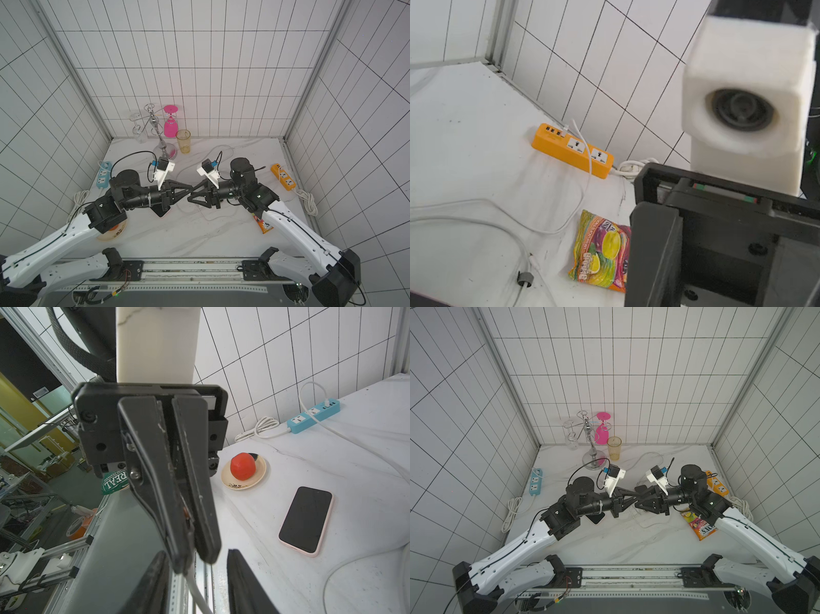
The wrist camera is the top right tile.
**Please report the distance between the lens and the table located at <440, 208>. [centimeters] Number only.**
48.8

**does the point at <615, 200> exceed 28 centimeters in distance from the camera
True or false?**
True.

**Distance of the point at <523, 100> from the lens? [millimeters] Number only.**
762

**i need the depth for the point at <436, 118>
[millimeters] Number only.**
614

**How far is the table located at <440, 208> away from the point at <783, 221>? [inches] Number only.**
19.0

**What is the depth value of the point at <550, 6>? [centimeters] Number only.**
76.8

